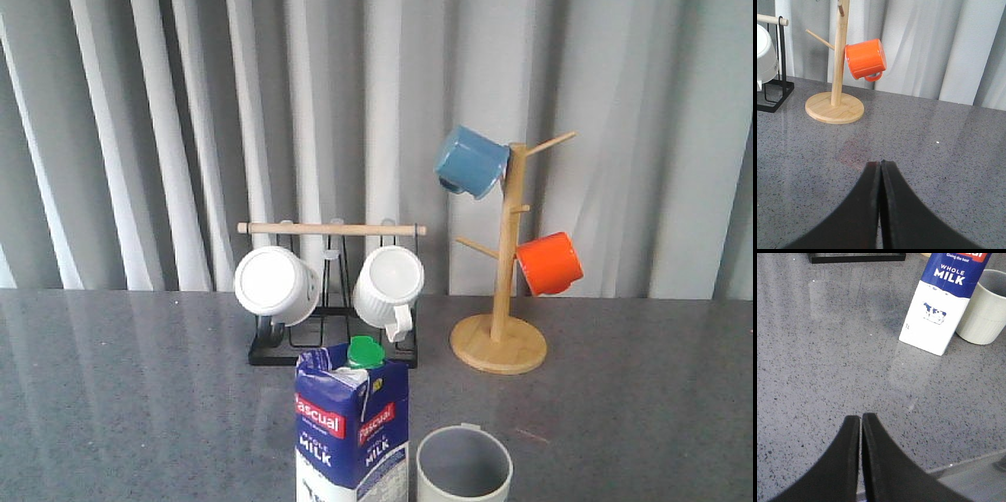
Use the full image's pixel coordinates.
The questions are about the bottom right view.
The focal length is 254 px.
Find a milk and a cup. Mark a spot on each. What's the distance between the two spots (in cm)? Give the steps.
Milk: pixel (943, 304), depth ≈ 35.2 cm
Cup: pixel (993, 306), depth ≈ 38.0 cm
Offset across the image ≈ 8.1 cm
Depth offset = 38.0 - 35.2 = 2.8 cm
Total distance = √(offset across the image² + depth offset²) = √(8.1² + 2.8²) = 8.6 cm
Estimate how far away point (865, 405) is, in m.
0.331
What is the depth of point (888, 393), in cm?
34.9
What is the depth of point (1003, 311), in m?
0.382
